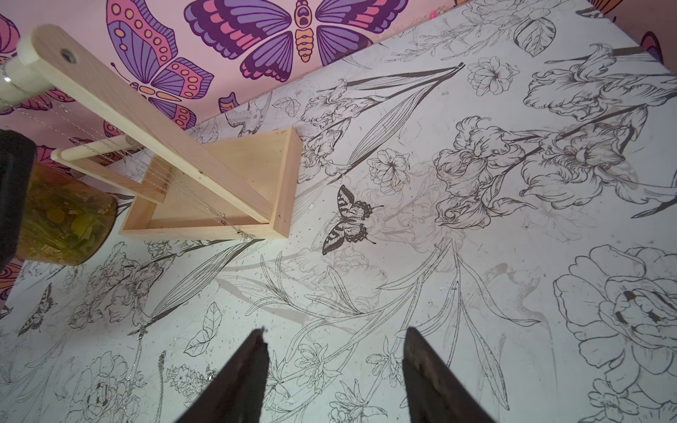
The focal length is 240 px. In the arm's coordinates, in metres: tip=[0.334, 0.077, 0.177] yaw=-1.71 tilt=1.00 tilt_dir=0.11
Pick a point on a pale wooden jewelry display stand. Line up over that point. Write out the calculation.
Pale wooden jewelry display stand: pixel (217, 171)
Going straight down, the gripper lands at: (394, 343)
Error right in the picture ≈ -0.135 m
Error up in the picture ≈ 0.136 m
Picture right, in the arm's axes = (cos(yaw), sin(yaw)) = (cos(-1.71), sin(-1.71)) = (-0.139, -0.990)
Picture up, in the arm's axes = (-sin(yaw), cos(yaw)) = (0.990, -0.139)
Move = error right * picture right + error up * picture up = -0.135 * (-0.139, -0.990) + 0.136 * (0.990, -0.139) = (0.153, 0.115) m
Target = tip + move = (0.334, 0.077) + (0.153, 0.115) = (0.487, 0.192) m
Distance to move = sqrt(0.153^2 + 0.115^2) = 0.191 m
Lined up already (within 0.02 m)? 0.191 >= 0.02, so no
